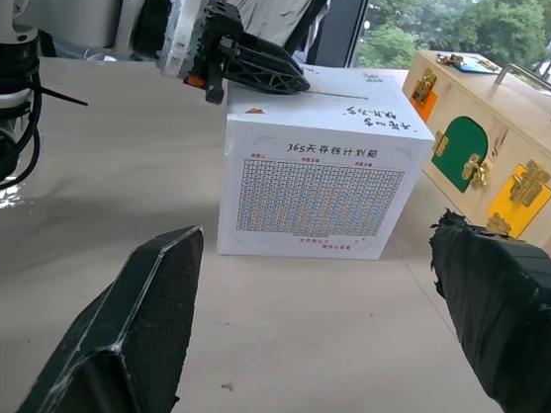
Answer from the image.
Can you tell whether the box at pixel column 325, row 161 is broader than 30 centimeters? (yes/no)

no

